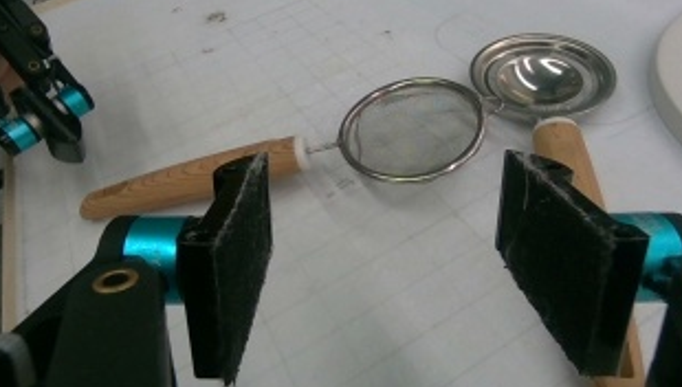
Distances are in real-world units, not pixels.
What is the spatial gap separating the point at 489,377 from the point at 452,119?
137 mm

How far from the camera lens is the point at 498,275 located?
18.9 cm

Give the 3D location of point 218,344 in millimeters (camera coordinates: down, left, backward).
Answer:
(23, 18, -73)

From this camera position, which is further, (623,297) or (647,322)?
(647,322)

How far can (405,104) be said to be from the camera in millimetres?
271

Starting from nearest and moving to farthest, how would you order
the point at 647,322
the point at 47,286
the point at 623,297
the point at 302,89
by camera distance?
the point at 623,297
the point at 647,322
the point at 47,286
the point at 302,89

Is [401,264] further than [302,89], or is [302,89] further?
[302,89]

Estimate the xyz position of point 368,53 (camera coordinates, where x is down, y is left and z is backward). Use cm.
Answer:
(-9.3, -1.8, -31.5)

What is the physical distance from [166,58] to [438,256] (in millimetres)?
273

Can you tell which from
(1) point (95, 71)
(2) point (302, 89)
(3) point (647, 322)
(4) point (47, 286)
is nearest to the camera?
(3) point (647, 322)

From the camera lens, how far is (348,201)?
0.230 meters

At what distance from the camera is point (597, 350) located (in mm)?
72

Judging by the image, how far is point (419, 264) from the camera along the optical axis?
19.9cm

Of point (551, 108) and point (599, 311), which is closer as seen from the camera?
point (599, 311)

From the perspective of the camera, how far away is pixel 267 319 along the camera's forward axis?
0.638 feet

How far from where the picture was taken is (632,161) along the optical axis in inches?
8.49

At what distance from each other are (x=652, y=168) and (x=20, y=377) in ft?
0.774

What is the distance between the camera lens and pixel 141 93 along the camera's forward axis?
1.095 feet

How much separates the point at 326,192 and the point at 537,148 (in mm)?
99

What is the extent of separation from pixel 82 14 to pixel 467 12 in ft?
1.221

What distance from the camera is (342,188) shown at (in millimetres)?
236

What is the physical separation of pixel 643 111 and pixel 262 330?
0.688 ft

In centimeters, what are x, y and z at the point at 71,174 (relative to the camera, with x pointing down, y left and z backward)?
(-1.1, 16.2, -28.3)
